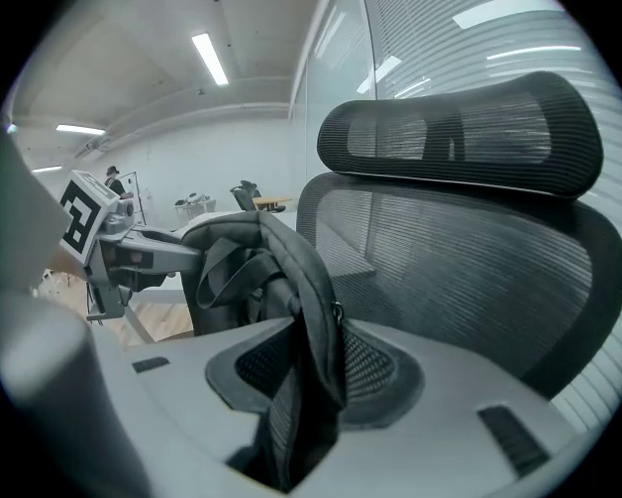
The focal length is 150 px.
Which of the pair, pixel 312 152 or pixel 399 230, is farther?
pixel 312 152

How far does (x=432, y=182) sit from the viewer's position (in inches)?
5.52

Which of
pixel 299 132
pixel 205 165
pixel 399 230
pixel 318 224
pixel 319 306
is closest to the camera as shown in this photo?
pixel 319 306

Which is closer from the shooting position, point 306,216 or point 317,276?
point 317,276

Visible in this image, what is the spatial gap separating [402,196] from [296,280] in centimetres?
17.7

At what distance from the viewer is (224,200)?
310.5cm

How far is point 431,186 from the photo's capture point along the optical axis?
145mm

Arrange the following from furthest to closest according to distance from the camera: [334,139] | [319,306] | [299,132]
[299,132] → [334,139] → [319,306]

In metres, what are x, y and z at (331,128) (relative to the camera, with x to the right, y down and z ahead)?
(0.034, -0.206, 0.213)

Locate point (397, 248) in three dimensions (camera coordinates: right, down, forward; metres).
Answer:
(0.119, -0.001, 0.188)

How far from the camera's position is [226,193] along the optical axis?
3.07m

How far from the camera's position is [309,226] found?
1.126ft

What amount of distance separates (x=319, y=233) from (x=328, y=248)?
43 mm

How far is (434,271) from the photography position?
0.14m

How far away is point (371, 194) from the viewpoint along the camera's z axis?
0.22 meters

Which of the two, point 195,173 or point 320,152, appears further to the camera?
point 195,173

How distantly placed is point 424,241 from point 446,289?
0.06 meters

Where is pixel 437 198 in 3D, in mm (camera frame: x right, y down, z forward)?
(148, -59, 139)

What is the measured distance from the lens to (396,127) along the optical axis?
0.532 feet

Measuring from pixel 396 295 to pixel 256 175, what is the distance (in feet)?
11.88

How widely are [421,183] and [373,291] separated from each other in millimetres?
167

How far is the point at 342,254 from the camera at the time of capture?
0.28 meters

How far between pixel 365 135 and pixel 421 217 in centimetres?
15.4
